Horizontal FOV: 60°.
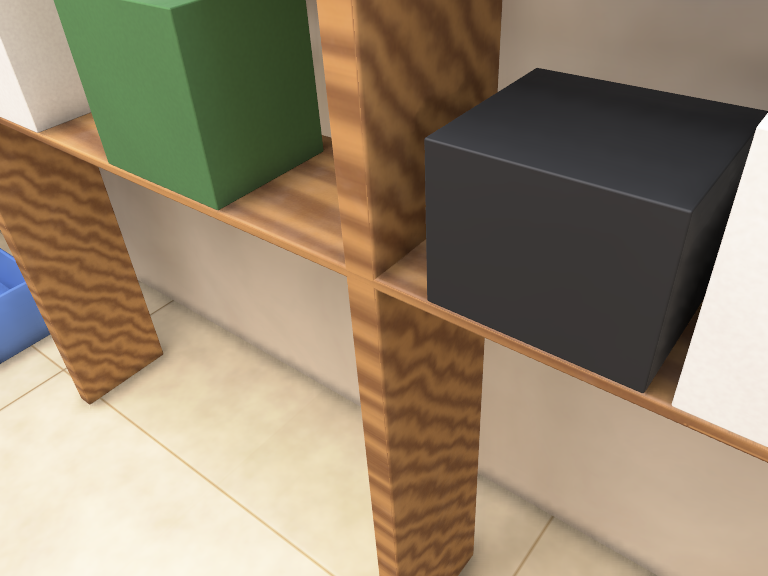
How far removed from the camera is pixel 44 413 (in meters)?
1.58

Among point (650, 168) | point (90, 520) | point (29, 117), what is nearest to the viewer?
point (650, 168)

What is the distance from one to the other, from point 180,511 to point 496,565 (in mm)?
639

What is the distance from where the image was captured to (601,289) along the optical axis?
471 millimetres

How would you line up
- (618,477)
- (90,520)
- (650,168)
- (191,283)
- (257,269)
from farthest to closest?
(191,283)
(257,269)
(90,520)
(618,477)
(650,168)

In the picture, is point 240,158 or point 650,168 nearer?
point 650,168

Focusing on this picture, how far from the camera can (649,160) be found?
454 millimetres

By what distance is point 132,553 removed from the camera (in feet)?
4.18

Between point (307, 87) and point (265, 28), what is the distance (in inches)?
3.81

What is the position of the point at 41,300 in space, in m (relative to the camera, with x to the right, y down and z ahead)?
(-0.728, 0.027, 1.400)

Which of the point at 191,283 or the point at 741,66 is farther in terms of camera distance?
the point at 191,283

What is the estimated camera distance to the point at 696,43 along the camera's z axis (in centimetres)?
70.1

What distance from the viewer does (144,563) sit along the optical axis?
4.126ft

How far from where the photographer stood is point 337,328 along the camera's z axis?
1.44 meters

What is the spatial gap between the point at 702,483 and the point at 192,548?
0.92m

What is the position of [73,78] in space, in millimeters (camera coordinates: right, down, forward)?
(-457, -308, 970)

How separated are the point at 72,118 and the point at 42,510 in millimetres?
843

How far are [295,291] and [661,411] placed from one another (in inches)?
41.62

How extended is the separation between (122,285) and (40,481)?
0.46 metres

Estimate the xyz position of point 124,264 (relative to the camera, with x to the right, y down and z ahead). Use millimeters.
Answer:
(-604, -55, 1533)

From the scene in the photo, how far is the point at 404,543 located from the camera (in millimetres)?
932

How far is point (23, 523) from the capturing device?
4.404 feet

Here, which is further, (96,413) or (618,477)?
(96,413)
